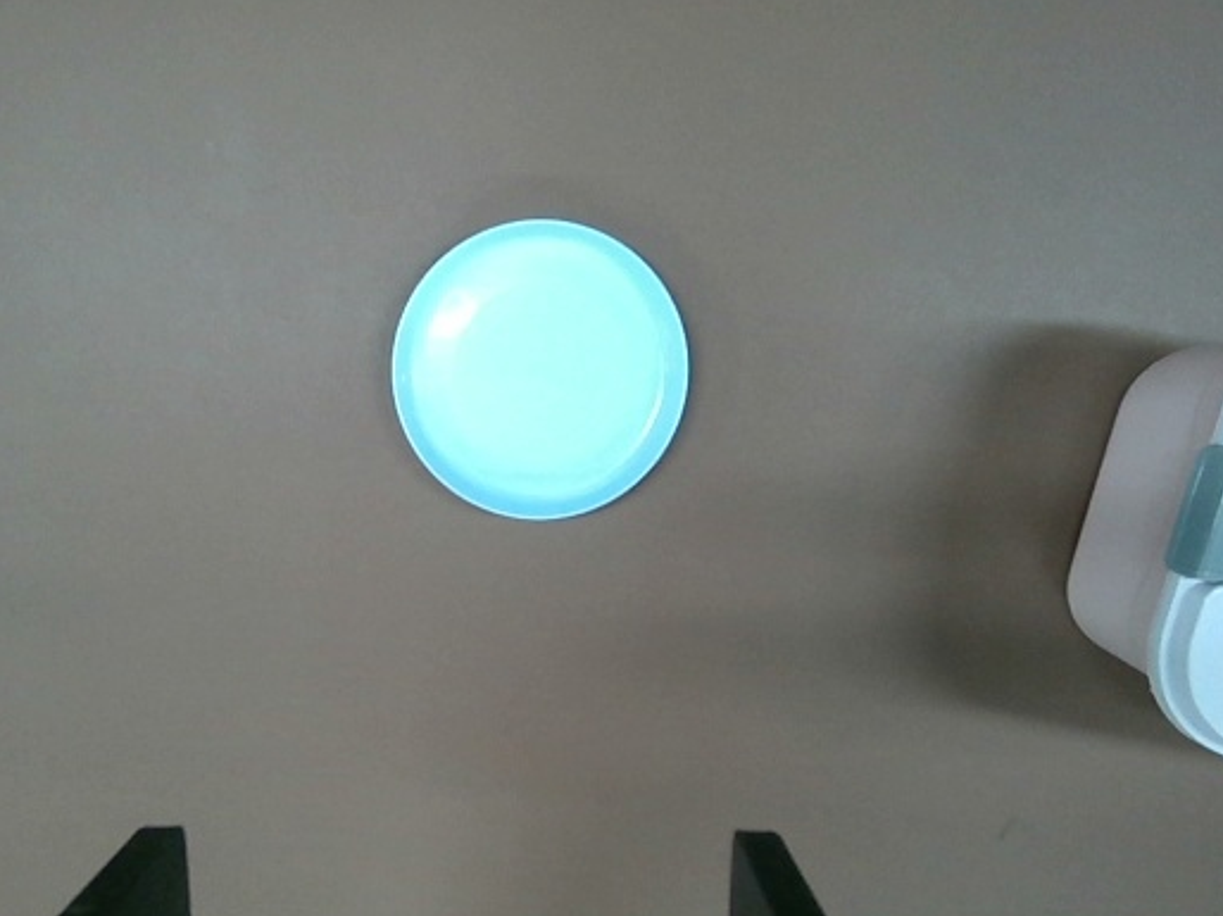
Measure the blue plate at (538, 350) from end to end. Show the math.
Real size ≈ 18.6 cm
Edge pixels: (540, 220), (540, 519)
Size in the image = 519 - 220 = 299 px
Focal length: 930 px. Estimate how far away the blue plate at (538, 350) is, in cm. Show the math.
Distance from the camera = focal length · real size / size in the image = 930 · 18.6 / 299 = 57.9 cm
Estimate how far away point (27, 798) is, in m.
0.665
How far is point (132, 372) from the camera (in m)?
0.609
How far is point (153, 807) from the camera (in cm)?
66.1
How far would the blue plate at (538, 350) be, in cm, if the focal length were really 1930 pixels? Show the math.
Distance from the camera = focal length · real size / size in the image = 1930 · 18.6 / 299 = 120.1 cm
